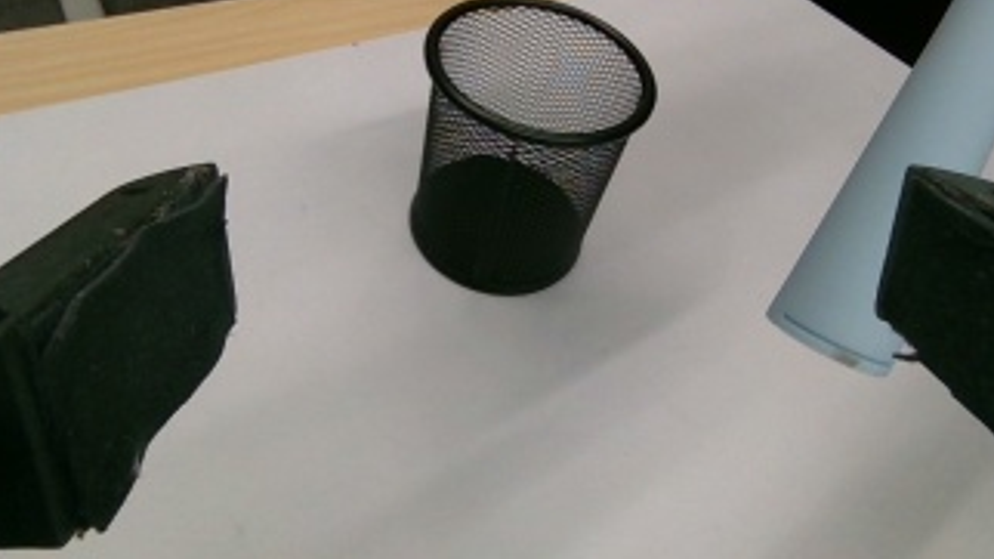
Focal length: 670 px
- How wide is the cup, so I know how far to open the claw? Round it.
- 3 inches
- Let me know the length of the cup. Round it.
- 5 inches
- From the camera, how far is the cup? Round it.
- 9 inches
- Estimate the distance between the camera and the brush handle. Round it.
- 6 inches
